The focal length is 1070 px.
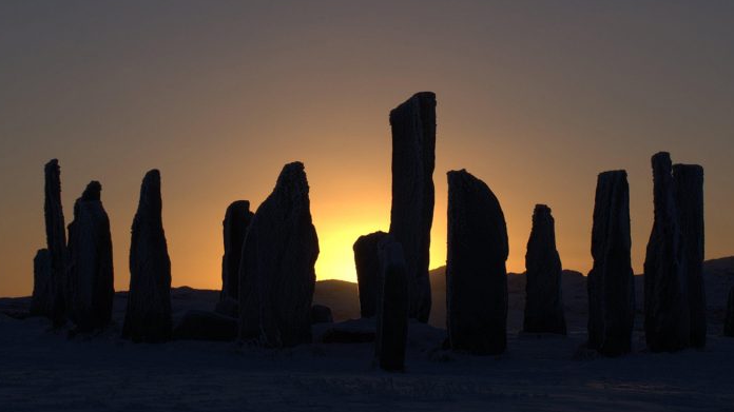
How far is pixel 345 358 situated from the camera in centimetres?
1631

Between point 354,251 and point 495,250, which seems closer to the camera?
point 495,250

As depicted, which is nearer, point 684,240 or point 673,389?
point 673,389

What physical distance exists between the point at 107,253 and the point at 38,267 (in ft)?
35.3

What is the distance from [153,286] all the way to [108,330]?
1.60 meters

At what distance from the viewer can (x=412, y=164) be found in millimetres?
19927

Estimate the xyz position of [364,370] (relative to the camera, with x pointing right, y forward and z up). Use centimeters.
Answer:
(-3, 1400, -214)

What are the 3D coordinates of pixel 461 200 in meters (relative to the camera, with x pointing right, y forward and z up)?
(1.47, 16.69, 0.08)

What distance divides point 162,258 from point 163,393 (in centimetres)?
868

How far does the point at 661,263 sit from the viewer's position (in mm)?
16979

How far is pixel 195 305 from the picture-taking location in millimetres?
31770

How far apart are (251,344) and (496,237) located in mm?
4141

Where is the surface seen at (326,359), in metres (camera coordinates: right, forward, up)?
(-0.60, 16.01, -2.28)

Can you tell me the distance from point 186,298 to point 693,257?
21185 millimetres

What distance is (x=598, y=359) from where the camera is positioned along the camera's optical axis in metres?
16.5

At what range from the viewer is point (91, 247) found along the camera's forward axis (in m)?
19.0

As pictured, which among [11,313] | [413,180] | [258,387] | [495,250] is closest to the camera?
[258,387]

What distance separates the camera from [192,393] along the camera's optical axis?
9.83 m

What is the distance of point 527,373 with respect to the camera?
1435 centimetres

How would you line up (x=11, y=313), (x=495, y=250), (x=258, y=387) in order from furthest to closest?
(x=11, y=313) → (x=495, y=250) → (x=258, y=387)

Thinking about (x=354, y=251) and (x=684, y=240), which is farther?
(x=354, y=251)

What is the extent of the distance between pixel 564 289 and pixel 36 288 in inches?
803

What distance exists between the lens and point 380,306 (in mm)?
13960
